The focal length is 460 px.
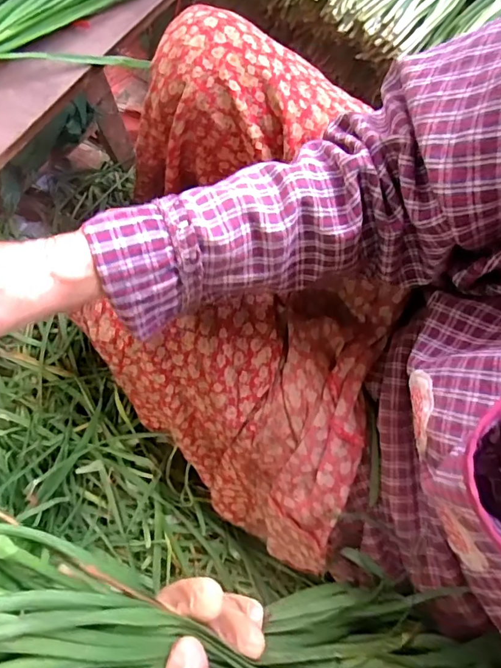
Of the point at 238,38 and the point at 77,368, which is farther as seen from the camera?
the point at 77,368

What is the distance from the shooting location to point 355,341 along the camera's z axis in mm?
383

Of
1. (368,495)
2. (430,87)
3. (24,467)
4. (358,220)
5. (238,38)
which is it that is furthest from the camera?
(24,467)

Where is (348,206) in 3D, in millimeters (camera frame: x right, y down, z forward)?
(58, -78, 266)

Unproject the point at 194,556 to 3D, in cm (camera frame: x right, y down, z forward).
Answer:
(-6.4, 23.8, 54.2)

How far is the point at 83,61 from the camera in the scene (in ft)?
1.27

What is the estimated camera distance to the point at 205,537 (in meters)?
0.53

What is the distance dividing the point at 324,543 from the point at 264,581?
173 mm

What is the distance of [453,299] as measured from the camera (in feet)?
0.98

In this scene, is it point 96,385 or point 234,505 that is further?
point 96,385

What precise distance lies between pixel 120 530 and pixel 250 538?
0.15 m

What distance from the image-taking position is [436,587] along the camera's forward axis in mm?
339

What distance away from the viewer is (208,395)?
0.40 metres

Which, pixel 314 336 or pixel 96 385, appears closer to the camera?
pixel 314 336

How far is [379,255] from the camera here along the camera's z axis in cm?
32.7

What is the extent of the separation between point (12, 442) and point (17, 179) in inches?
12.73

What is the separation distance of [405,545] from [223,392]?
0.17 m

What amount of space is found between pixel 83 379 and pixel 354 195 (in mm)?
417

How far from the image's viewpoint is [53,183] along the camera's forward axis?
745mm

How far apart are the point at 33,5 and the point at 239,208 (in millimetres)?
332

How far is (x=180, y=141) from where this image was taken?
377 mm

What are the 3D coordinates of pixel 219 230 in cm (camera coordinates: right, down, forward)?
(-1.8, -6.0, 25.0)

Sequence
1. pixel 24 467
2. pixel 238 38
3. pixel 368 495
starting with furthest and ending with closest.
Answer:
pixel 24 467 → pixel 368 495 → pixel 238 38
